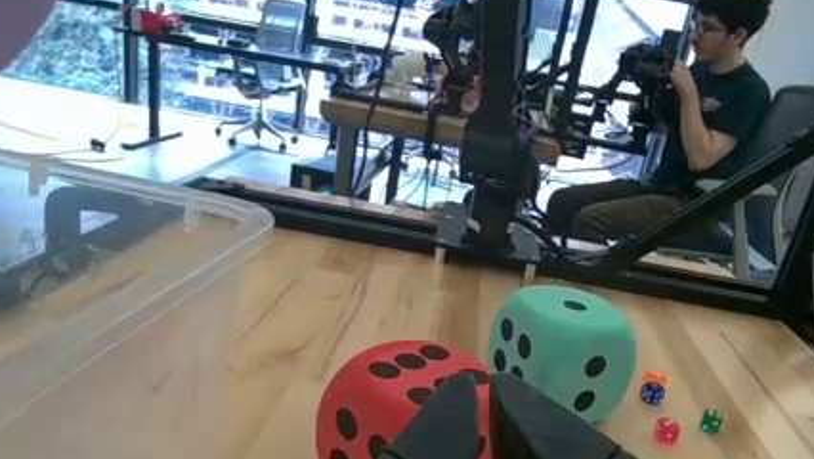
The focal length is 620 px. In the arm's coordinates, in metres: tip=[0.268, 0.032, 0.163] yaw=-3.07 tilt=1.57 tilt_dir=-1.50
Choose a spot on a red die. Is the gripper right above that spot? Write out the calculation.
Red die: pixel (388, 412)
Going straight down, the gripper lands: below the image
Offset right in the image ≈ -0.016 m
Offset up in the image ≈ 0.163 m
Image right, in the arm's axes = (cos(yaw), sin(yaw)) = (cos(-3.07), sin(-3.07)) = (-0.997, -0.072)
Image up, in the arm's axes = (-sin(yaw), cos(yaw)) = (0.072, -0.997)
Move = offset right × image right + offset up × image up = -0.016 × (-0.997, -0.072) + 0.163 × (0.072, -0.997) = (0.028, -0.161) m
Goal = tip + move = (0.268, 0.032) + (0.028, -0.161) = (0.296, -0.129) m
Distance to move = √(0.028² + (-0.161)²) = 0.163 m
Lined up (within 0.02 m)? 0.163 ≥ 0.02, so no
